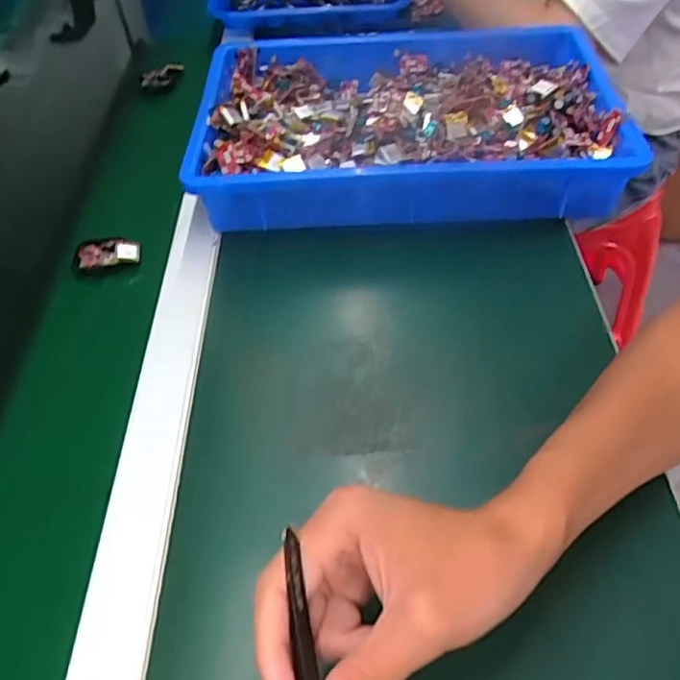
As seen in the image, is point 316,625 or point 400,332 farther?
point 400,332

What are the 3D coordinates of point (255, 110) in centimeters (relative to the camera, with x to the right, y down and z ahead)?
(-7.6, -20.8, 57.0)

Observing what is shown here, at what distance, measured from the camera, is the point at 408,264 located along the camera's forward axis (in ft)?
1.679

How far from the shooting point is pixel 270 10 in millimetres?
751

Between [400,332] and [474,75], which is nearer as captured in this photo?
[400,332]

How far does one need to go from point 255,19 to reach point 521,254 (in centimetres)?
46.4

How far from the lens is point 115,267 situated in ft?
1.741

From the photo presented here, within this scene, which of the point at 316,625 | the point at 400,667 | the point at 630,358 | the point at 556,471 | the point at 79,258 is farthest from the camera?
the point at 79,258

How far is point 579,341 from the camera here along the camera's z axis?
17.54 inches

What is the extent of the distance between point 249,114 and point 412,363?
0.939ft

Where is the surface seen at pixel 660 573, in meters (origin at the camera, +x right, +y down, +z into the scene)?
(0.180, 0.131, 0.352)

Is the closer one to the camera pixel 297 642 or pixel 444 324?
pixel 297 642

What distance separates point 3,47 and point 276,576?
1.213 m

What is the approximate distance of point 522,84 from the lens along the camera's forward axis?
1.879ft

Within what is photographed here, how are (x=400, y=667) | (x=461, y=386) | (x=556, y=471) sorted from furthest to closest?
(x=461, y=386) → (x=556, y=471) → (x=400, y=667)

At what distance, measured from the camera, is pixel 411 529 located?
26.5 centimetres

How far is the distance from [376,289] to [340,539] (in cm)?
26.7

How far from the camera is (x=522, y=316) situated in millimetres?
470

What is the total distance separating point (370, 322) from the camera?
0.466 m

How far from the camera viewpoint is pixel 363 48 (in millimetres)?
640

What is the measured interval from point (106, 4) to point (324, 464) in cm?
150.3

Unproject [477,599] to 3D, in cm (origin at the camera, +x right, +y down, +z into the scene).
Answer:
(5.6, 10.6, 25.5)

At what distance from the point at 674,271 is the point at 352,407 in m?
1.347
